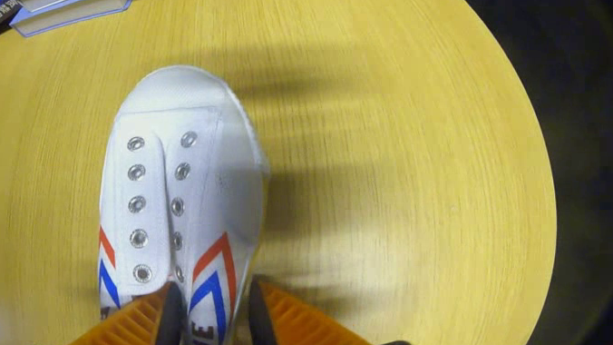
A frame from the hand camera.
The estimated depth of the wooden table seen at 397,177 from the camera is 18.7 centimeters.
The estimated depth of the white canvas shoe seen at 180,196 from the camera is 12.4 centimeters.
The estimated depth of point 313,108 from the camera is 19.9 centimeters.
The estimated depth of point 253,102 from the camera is 19.8 centimeters.
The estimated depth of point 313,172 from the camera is 18.4 centimeters.
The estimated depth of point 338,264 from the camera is 16.8 centimeters.
